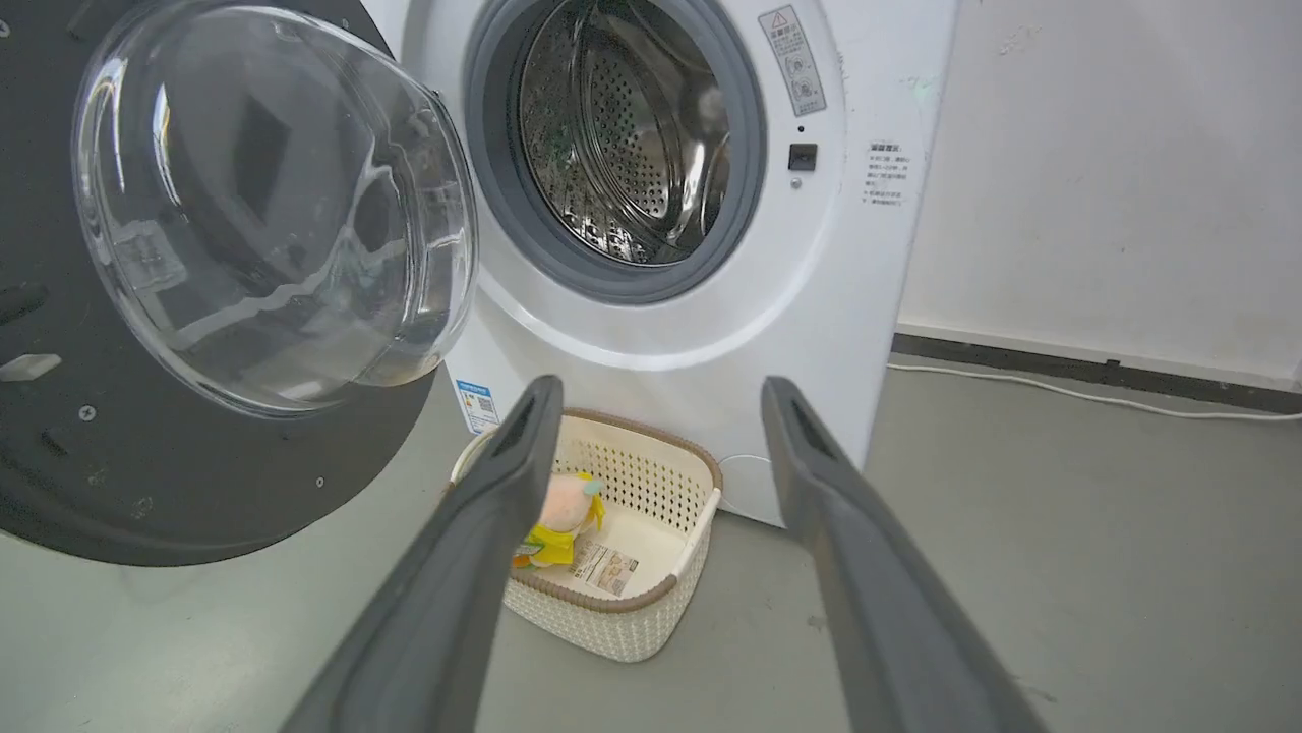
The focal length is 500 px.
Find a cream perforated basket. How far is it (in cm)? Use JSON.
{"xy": [662, 476], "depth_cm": 65.7}
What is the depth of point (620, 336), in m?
0.614
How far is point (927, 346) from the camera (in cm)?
99.0
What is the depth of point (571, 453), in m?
0.712
